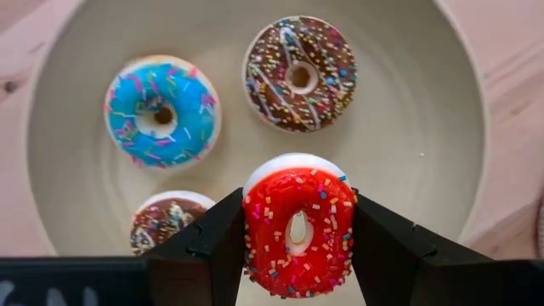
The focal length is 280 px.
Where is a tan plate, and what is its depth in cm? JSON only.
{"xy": [405, 140], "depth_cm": 13.7}
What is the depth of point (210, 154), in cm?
13.1
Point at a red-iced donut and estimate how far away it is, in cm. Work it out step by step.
Pixel: (299, 183)
Edges: (246, 225), (351, 225)
Span in the image = 351 - 246 = 105 px
Physical span ~ 3.2 cm
Distance = focal length * physical span / span in the image = 280 * 3.2 / 105 = 8.5 cm
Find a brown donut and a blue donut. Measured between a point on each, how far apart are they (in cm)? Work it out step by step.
Brown donut: at (299, 66), depth ~ 11.6 cm
Blue donut: at (159, 86), depth ~ 10.8 cm
Offset in the image plane ~ 5.7 cm
Depth offset = 11.6 - 10.8 = 0.8 cm
Total distance = sqrt(offset in the image plane**2 + depth offset**2) = sqrt(5.7**2 + 0.8**2) = 5.8 cm
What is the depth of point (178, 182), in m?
0.13
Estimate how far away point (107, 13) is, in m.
0.11
